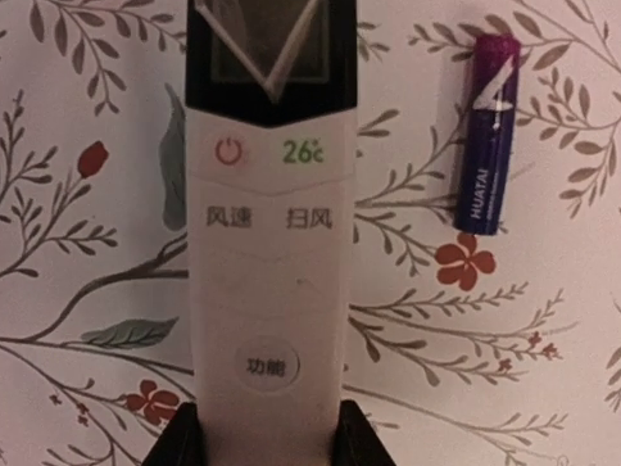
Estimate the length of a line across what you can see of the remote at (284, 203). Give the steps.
Physical size ≈ 2.7 cm
Edges: (187, 203), (353, 203)
Size in pixels = 353 - 187 = 166 px
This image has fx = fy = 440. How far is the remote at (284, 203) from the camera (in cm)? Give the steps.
Depth = focal length * physical size / size in pixels = 440 * 2.7 / 166 = 7.2 cm
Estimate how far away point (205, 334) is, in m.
0.075
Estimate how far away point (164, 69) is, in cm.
9.6
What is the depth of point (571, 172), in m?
0.088
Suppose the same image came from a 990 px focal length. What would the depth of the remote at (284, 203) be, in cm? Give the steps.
Depth = focal length * physical size / size in pixels = 990 * 2.7 / 166 = 16.1 cm
